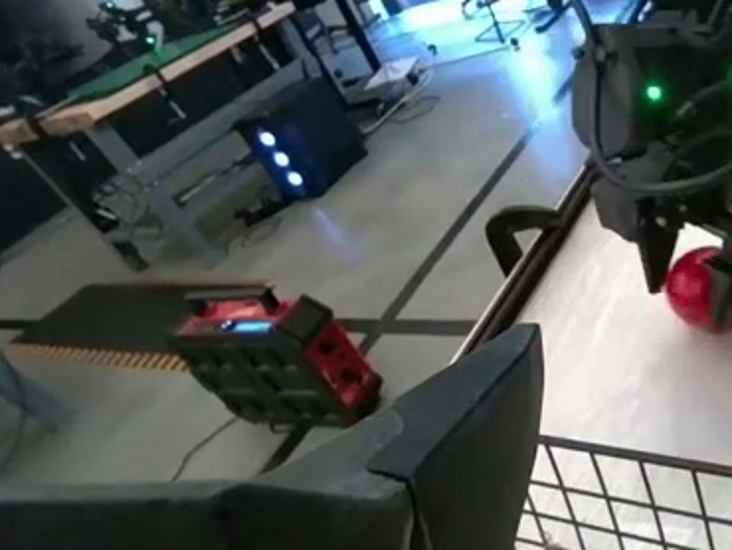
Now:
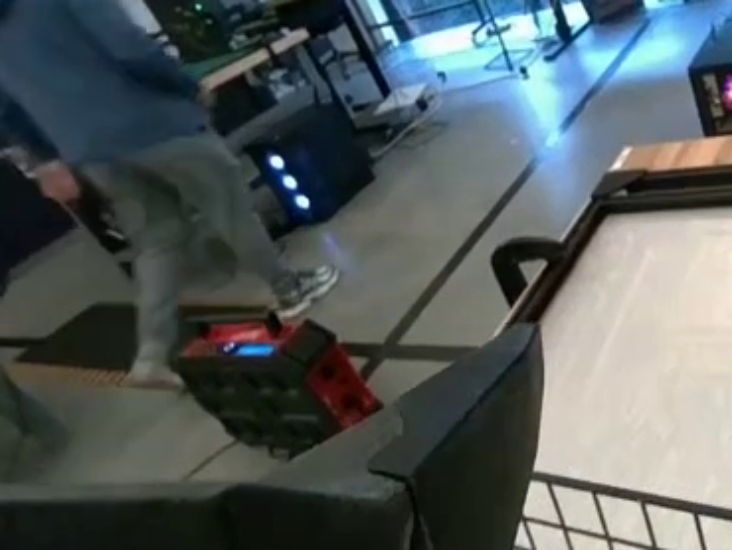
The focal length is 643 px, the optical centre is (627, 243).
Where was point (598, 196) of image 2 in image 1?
[591, 166]
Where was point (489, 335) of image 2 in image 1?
[484, 308]
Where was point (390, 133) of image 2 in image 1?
[381, 108]
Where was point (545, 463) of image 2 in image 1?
[544, 428]
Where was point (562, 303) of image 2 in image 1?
[558, 273]
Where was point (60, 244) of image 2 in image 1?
[51, 225]
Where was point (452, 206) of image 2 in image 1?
[445, 180]
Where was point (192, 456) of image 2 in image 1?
[194, 435]
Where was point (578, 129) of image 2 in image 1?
[572, 99]
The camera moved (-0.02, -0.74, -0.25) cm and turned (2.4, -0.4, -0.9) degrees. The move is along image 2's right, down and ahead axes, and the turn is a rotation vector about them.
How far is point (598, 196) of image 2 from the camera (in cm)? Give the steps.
Match in image 1: (591, 166)
Lens distortion: small
With the camera's turn undone = (591, 166) rotated by (-2.4, 0.4, 0.9) degrees = (597, 193)
Shift in y = 193 - 196 = -3 px, too small to triangulate
Depth ≈ 84.6 cm
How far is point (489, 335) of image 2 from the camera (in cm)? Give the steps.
Match in image 1: (484, 308)
Lens distortion: small
With the camera's turn undone = (484, 308) rotated by (-2.4, 0.4, 0.9) degrees = (487, 333)
Shift in x = 487 - 489 = -2 px, too small to triangulate
Depth ≈ 216.3 cm
